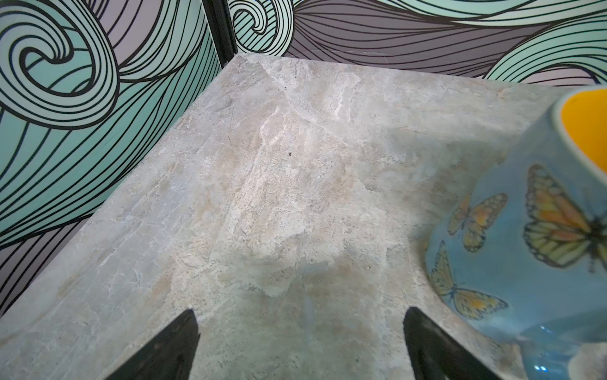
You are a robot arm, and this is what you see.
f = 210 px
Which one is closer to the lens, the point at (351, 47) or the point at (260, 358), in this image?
the point at (260, 358)
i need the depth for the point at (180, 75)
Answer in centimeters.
33.4 cm or so.
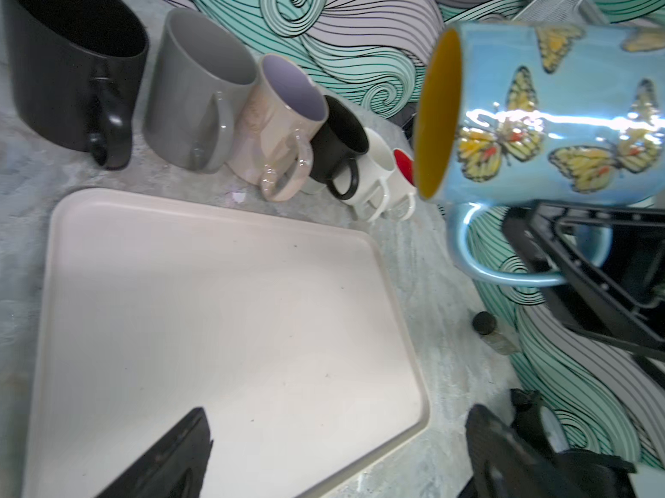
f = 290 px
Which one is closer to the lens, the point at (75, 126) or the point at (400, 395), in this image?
the point at (75, 126)
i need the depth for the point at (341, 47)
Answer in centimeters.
61.6 cm or so.
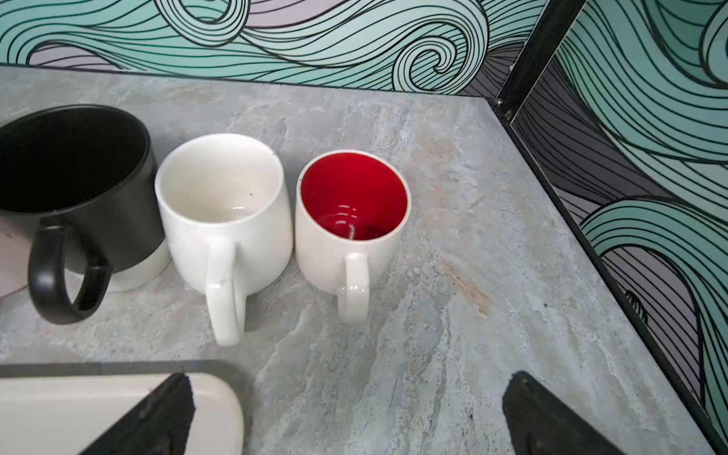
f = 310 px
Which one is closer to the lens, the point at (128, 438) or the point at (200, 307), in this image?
the point at (128, 438)
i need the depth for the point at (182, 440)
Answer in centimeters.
9.0 cm or so.
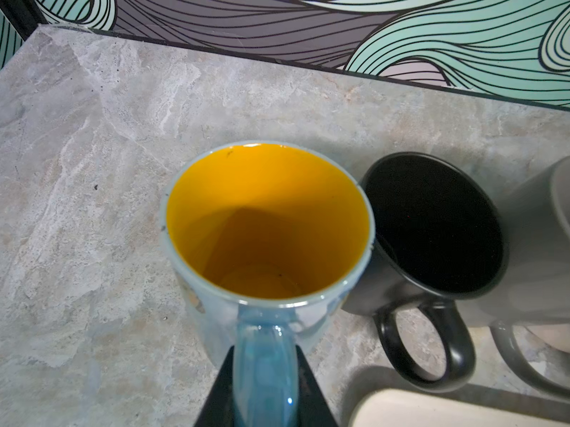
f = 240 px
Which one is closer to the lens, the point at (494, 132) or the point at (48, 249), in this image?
the point at (48, 249)
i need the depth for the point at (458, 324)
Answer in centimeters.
13.3 cm or so.
